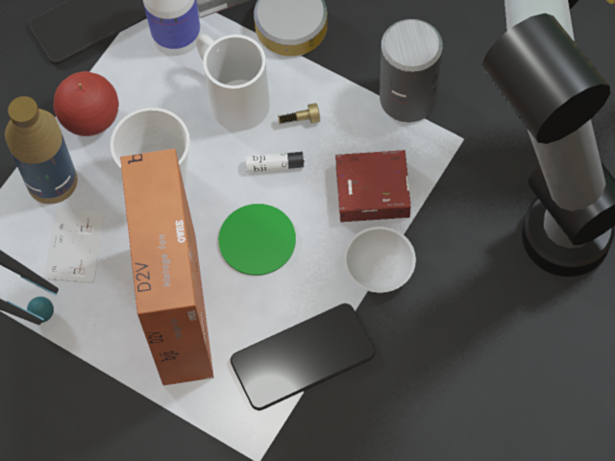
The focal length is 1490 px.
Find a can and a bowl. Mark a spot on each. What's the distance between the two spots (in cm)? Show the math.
Can: pixel (290, 25), depth ~ 172.7 cm
Bowl: pixel (380, 259), depth ~ 163.4 cm
Offset across the image ~ 28.7 cm
Depth offset = 172.7 - 163.4 = 9.3 cm
Straight-line distance = sqrt(offset across the image**2 + depth offset**2) = sqrt(28.7**2 + 9.3**2) = 30.2 cm
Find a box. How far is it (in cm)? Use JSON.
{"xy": [166, 267], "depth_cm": 141.4}
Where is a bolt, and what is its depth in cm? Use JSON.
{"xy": [302, 115], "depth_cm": 169.8}
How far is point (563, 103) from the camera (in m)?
1.20
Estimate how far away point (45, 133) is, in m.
1.56
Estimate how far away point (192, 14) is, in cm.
170.2
